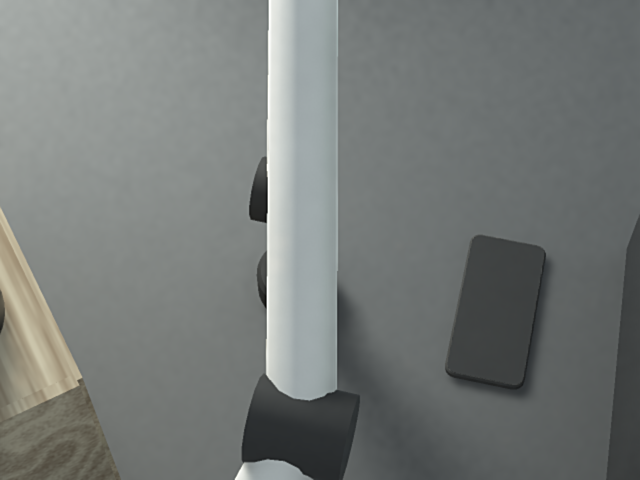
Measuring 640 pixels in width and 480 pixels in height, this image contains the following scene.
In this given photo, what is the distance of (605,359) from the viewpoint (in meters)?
1.211

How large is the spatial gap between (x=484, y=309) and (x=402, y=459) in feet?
0.522

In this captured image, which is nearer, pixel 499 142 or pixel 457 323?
pixel 457 323

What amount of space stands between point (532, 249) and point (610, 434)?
18.7 cm

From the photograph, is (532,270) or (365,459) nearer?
(365,459)

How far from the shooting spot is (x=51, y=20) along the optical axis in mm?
1408

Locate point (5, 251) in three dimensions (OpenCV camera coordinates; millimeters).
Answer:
(-191, 7, 833)

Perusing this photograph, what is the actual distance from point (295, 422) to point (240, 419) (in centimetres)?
42.8

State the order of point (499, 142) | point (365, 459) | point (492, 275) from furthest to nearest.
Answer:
point (499, 142) > point (492, 275) > point (365, 459)

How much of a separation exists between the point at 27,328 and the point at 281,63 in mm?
216

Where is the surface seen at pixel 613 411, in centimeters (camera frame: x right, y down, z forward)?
(25.3, 14.8, 117.8)

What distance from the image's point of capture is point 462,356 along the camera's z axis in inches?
47.42

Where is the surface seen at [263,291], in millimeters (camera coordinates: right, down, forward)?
(-50, 46, 1212)

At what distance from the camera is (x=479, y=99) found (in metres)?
1.354

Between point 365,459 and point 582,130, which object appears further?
point 582,130

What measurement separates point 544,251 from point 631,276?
9.0 centimetres

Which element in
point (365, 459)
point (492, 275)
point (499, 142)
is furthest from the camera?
point (499, 142)

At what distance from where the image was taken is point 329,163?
79.4 centimetres

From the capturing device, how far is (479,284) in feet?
4.069

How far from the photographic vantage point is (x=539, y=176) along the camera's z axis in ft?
4.291

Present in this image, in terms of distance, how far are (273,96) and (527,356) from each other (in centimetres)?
49.2

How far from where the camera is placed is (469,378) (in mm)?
1196

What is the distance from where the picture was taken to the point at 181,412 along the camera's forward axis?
118.9 centimetres
